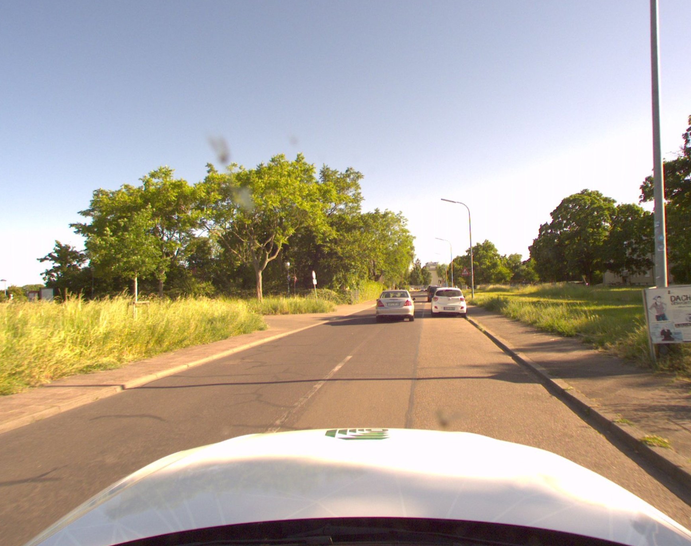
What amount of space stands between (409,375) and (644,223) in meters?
67.2

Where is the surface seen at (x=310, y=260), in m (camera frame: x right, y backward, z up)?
(-3.33, -37.07, 1.18)

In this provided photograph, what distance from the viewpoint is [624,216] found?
6465 centimetres

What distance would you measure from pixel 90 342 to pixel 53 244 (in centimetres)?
4004

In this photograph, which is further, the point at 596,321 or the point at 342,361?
the point at 596,321

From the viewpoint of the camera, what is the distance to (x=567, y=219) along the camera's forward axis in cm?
6248

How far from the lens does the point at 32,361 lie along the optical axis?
23.6 feet

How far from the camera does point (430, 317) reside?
19.6 m

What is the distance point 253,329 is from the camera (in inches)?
595

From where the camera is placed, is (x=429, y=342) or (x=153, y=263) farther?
(x=153, y=263)

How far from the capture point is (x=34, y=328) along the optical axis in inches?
353

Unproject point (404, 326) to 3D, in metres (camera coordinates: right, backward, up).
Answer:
(2.33, -15.16, -2.10)

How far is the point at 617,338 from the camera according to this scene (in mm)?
8561

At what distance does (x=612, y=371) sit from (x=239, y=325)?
38.0 ft

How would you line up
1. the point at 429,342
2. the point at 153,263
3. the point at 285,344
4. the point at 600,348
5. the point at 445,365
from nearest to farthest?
the point at 445,365
the point at 600,348
the point at 429,342
the point at 285,344
the point at 153,263

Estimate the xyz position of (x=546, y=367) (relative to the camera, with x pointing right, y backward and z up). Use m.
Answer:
(3.54, -6.75, -1.65)

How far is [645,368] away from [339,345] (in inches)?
265

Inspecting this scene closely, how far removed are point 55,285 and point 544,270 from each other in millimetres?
68261

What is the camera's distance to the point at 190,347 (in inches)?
441

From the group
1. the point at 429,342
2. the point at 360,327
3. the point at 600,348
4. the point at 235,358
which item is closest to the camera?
the point at 600,348

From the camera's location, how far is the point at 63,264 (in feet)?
121

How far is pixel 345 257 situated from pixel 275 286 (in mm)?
7068

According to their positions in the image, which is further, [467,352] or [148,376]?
[467,352]
